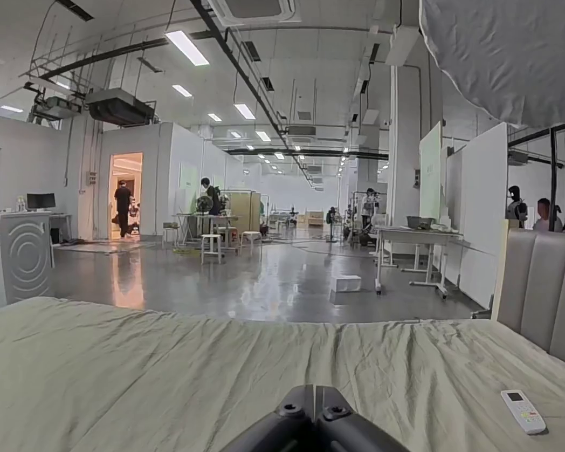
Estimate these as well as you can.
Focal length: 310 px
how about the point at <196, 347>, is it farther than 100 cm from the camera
No.
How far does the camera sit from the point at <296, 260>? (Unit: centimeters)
523.1 cm.
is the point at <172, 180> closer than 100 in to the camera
No.
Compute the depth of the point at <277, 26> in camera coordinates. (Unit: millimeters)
5859 mm.
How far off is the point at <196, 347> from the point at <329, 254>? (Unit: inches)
207.0 in.
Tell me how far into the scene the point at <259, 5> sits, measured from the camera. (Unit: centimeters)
299.7 cm.
